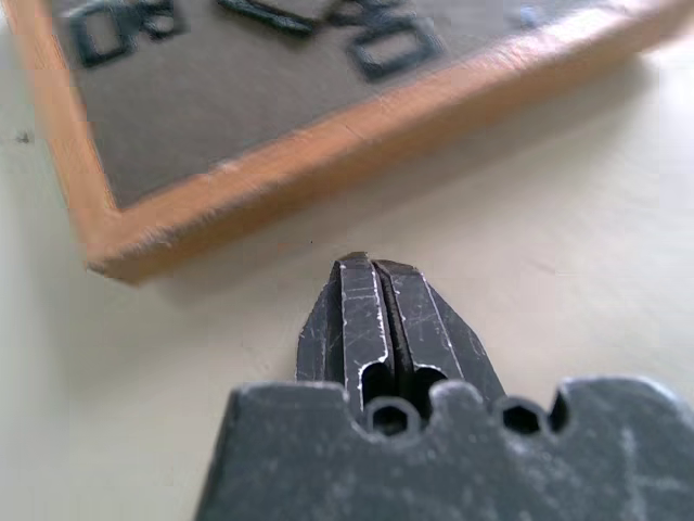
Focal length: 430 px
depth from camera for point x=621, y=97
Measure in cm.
12.7
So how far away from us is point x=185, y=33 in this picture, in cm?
12.0
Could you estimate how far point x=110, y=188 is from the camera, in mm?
103
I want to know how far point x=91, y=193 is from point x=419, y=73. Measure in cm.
8.6
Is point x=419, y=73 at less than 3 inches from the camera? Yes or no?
No
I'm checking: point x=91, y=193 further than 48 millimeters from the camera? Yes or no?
Yes
